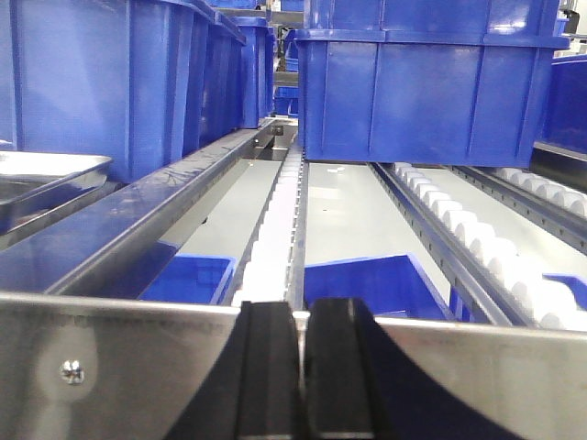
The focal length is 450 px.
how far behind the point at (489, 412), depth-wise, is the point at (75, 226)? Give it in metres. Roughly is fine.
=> 0.11 m
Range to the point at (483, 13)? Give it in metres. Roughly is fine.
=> 0.61 m
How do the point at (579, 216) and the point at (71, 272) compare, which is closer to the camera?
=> the point at (71, 272)
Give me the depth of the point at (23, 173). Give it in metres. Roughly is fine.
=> 0.37 m
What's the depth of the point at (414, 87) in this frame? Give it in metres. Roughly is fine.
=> 0.61 m
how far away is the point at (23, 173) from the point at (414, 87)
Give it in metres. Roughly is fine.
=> 0.47 m
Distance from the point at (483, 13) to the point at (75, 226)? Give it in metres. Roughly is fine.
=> 0.59 m
